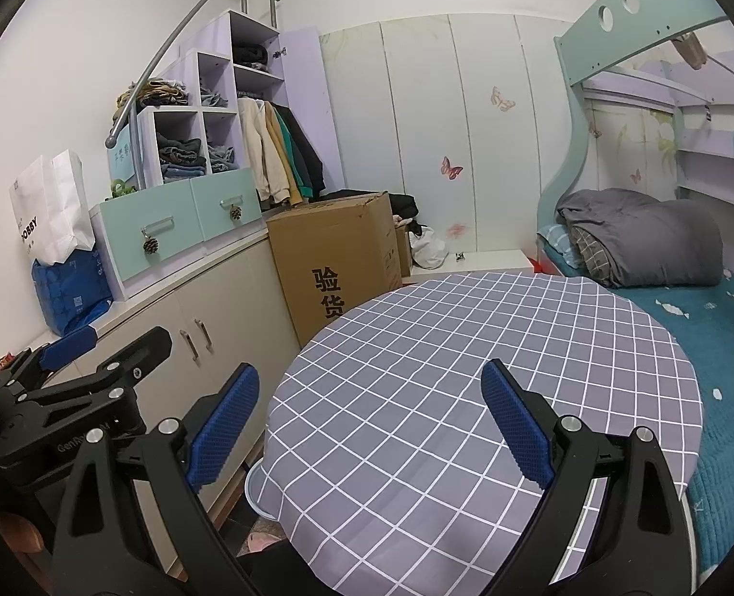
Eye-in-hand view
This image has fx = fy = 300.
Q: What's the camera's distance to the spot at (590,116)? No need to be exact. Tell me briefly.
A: Roughly 42 inches.
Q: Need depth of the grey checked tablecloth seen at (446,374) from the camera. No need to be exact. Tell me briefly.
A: Around 13 inches.
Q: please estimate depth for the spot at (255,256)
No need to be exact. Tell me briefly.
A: It's about 42 inches away.
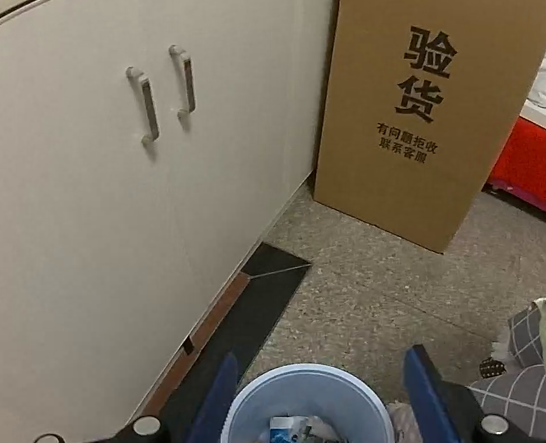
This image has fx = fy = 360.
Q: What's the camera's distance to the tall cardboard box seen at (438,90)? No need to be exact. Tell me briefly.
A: Roughly 27 inches.
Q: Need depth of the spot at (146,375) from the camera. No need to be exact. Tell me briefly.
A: Around 24 inches.
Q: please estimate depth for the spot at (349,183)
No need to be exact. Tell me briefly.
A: It's about 39 inches away.
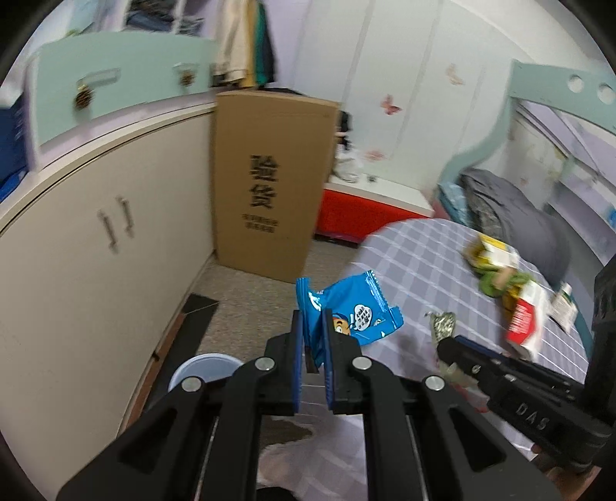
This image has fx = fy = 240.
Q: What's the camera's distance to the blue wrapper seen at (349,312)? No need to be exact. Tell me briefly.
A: Roughly 5 inches.
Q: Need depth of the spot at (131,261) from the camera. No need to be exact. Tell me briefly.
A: Around 20 inches.
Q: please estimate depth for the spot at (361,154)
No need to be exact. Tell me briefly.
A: It's about 54 inches away.
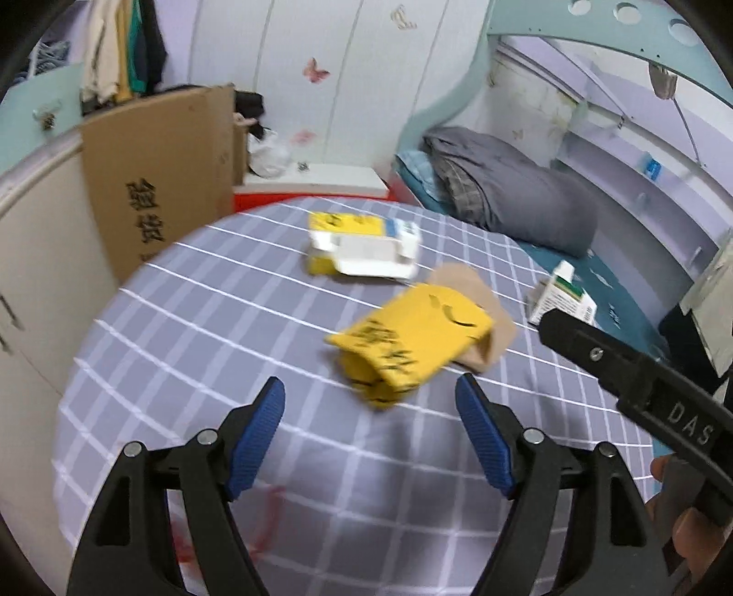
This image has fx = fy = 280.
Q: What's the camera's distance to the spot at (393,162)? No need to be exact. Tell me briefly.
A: Roughly 54 inches.
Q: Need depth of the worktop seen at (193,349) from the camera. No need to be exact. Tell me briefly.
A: Around 6 inches.
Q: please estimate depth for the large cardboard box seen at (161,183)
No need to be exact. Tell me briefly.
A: It's about 22 inches away.
